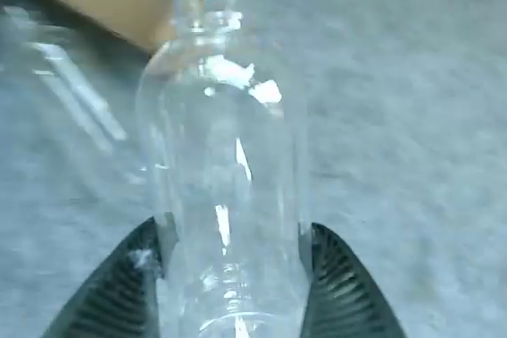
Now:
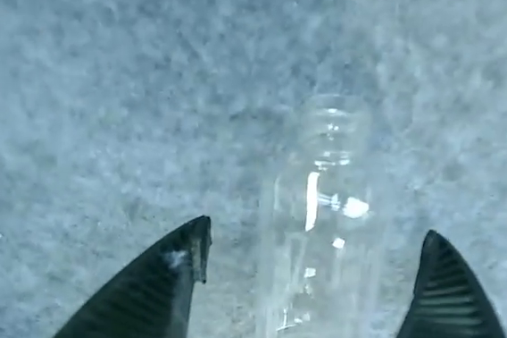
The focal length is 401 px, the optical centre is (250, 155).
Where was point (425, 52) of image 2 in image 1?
[422, 146]
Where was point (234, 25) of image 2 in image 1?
[333, 128]
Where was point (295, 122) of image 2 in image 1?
[360, 180]
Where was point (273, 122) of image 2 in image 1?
[349, 180]
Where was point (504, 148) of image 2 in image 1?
[464, 198]
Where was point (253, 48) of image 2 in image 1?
[341, 140]
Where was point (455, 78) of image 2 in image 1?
[437, 160]
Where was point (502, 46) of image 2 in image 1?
[455, 145]
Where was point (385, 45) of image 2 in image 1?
[403, 142]
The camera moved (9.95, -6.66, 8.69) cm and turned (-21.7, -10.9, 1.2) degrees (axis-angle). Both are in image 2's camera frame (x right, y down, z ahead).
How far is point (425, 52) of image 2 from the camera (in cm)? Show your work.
Same point in image 1: (422, 146)
Lens distortion: small
With the camera's turn undone = (422, 146) rotated by (21.7, 10.9, -1.2) degrees = (543, -32)
Shift in x = 543 − 425 = 118 px
Pixels from centre = 543 − 250 = 293 px
Depth = (focal length × move right − pixels from centre × move ahead) ÷ shift = (401 × 9.95 − 293 × 8.69) ÷ 118 = (3989.95 − 2546.17) ÷ 118 = 1443.78 ÷ 118 = 12.2 cm
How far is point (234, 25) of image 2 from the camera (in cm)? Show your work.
Same point in image 1: (333, 128)
Lens distortion: small
With the camera's turn undone = (333, 128) rotated by (21.7, 10.9, -1.2) degrees = (430, -48)
Shift in x = 430 − 234 = 196 px
Pixels from centre = 430 − 250 = 180 px
Depth = (focal length × move right − pixels from centre × move ahead) ÷ shift = (401 × 9.95 − 180 × 8.69) ÷ 196 = (3989.95 − 1564.2) ÷ 196 = 2425.75 ÷ 196 = 12.4 cm
